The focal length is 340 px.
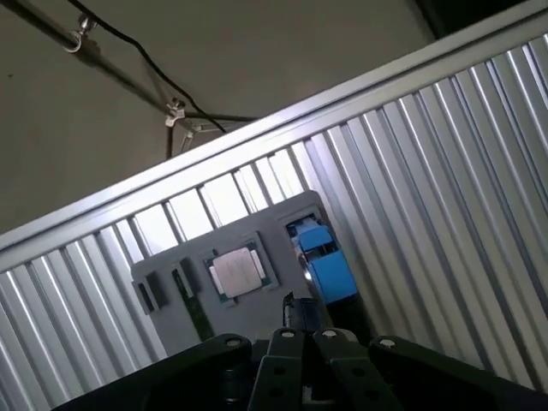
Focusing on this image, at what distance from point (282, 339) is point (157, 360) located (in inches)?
11.73

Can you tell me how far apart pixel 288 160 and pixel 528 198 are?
0.250 m

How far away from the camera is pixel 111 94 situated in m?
1.117

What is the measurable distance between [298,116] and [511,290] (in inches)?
11.19

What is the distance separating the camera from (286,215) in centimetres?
33.1

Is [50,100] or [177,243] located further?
[50,100]

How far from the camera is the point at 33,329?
35.0 cm

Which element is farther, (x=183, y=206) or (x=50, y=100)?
(x=50, y=100)

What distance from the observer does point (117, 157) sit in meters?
1.114

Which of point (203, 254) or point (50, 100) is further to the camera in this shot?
point (50, 100)

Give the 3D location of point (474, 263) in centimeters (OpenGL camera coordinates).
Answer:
(20.5, -5.8, -34.3)

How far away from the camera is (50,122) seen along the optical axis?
1.125m

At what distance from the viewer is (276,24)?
3.599ft

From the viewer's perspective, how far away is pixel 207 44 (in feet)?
3.617

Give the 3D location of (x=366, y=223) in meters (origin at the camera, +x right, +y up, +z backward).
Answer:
(0.092, -0.016, -0.343)

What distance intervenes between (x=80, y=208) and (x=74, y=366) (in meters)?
0.168

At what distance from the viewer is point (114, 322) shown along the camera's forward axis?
0.350 meters

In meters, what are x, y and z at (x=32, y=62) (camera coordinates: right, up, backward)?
(-0.825, 0.492, -1.123)

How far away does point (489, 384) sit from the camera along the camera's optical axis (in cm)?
7.6

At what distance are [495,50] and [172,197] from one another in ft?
1.185

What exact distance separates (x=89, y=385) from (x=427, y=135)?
44.0cm
